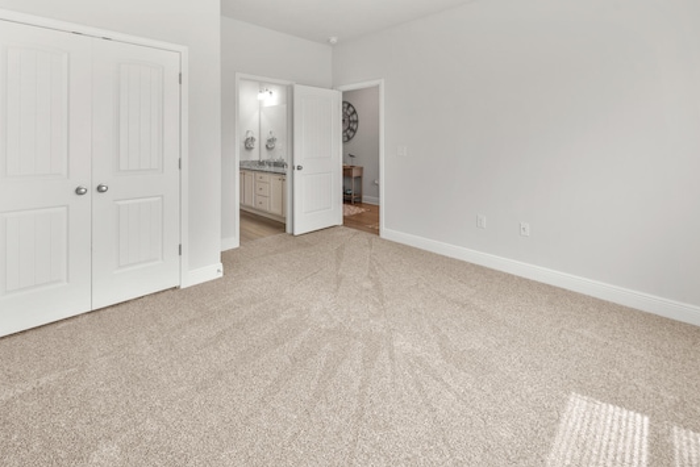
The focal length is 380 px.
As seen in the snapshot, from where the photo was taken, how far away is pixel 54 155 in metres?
2.51

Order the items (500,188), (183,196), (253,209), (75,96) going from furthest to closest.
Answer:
(253,209), (500,188), (183,196), (75,96)

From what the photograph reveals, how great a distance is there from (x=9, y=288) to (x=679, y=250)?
15.2ft

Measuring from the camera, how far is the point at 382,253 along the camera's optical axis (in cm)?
450

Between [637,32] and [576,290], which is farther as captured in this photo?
[576,290]

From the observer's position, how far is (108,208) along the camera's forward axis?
2.80m

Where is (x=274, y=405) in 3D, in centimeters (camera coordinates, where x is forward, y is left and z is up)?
(180, 36, -81)

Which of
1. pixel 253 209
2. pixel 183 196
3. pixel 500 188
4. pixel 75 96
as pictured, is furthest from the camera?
pixel 253 209

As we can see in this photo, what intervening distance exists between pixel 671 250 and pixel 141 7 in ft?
14.4

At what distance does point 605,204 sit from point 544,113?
3.15 ft

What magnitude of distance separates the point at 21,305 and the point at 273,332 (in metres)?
1.66

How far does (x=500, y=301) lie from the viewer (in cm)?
315

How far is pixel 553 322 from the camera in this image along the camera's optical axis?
110 inches

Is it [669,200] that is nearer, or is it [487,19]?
[669,200]

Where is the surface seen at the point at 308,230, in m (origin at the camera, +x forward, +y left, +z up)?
(5.41, 0.60, 0.04)

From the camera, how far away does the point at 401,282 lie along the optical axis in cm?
357

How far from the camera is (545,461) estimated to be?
153 cm

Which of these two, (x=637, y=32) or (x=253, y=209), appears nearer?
(x=637, y=32)

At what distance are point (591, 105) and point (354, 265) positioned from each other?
2528 mm

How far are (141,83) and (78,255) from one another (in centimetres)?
137

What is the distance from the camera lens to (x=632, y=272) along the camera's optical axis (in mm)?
3112

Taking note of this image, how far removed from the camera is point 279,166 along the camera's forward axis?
660cm

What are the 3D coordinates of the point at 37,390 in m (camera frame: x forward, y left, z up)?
(1.88, 1.56, -0.78)
